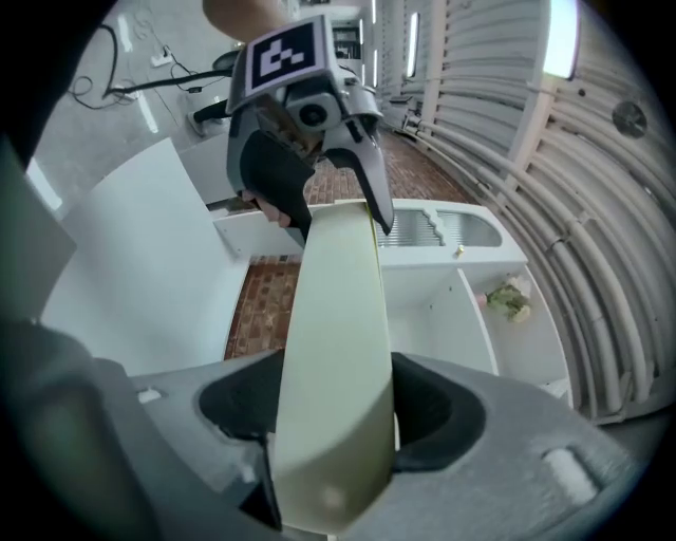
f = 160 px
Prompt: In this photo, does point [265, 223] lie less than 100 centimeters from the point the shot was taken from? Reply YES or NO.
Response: YES

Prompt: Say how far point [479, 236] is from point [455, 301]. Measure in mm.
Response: Around 250 millimeters.

